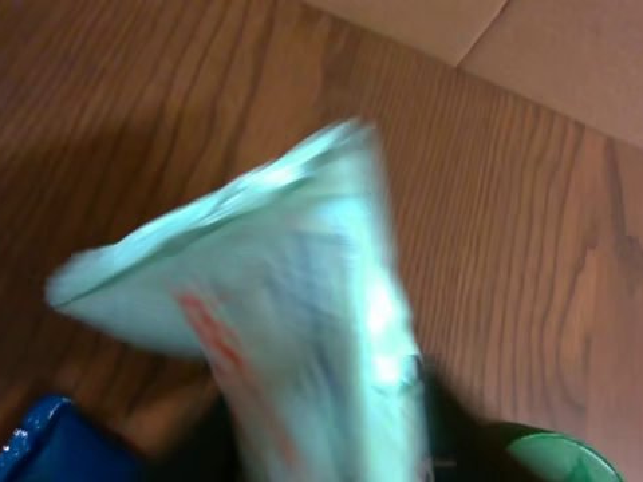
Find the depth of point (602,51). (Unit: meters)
0.252
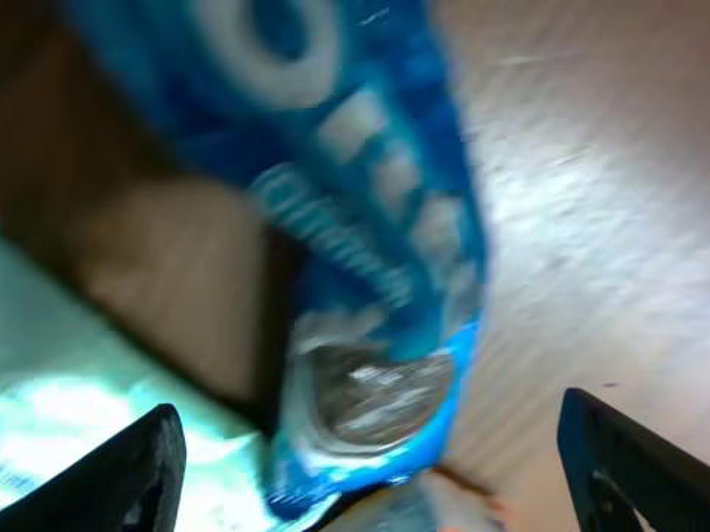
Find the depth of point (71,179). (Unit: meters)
0.107
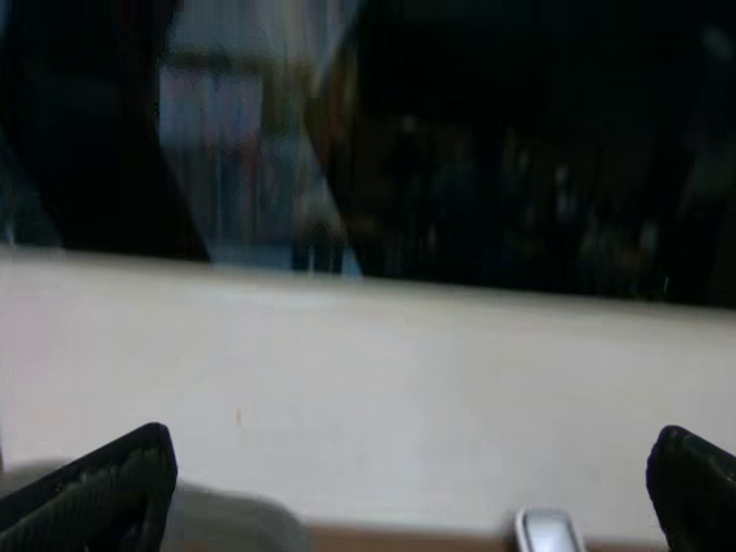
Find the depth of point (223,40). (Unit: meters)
0.601
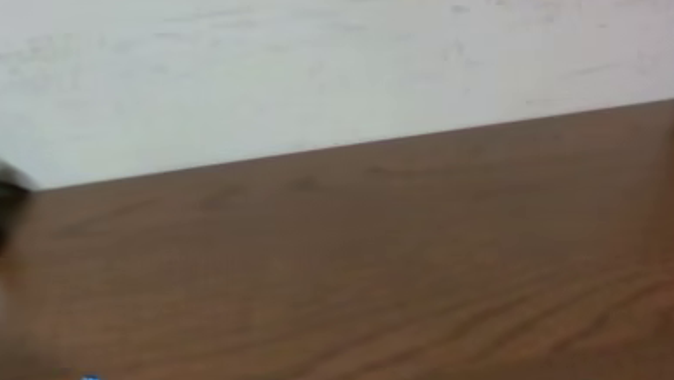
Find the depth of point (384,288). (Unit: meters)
0.398
